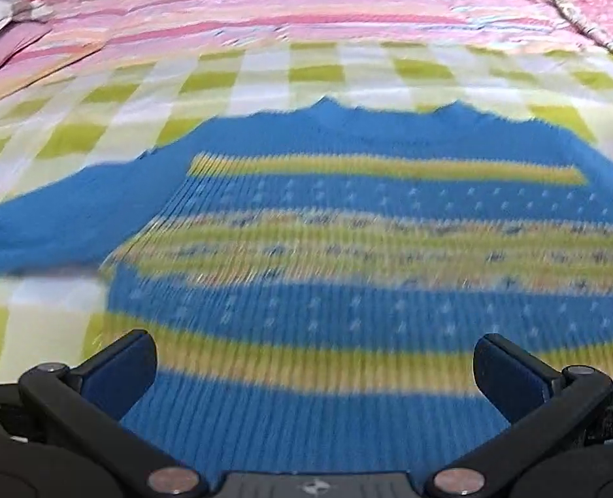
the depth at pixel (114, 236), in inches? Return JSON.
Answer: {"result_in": 11.1}
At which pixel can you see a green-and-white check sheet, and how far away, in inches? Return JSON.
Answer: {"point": [4, 134], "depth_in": 16.6}
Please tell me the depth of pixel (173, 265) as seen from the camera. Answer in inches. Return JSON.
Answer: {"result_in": 10.5}
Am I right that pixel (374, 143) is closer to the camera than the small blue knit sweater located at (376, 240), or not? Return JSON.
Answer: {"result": false}
